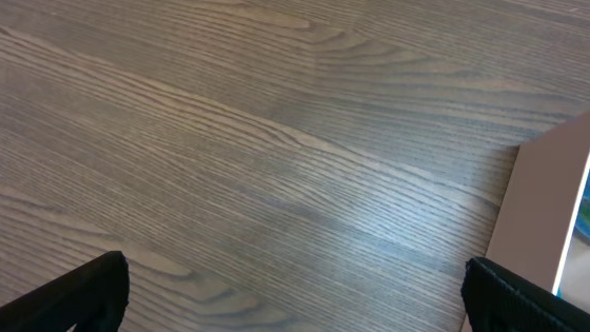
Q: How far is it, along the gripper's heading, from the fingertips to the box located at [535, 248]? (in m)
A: 0.107 m
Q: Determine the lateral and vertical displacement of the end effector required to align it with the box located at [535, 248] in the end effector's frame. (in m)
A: 0.162 m right; 0.090 m down
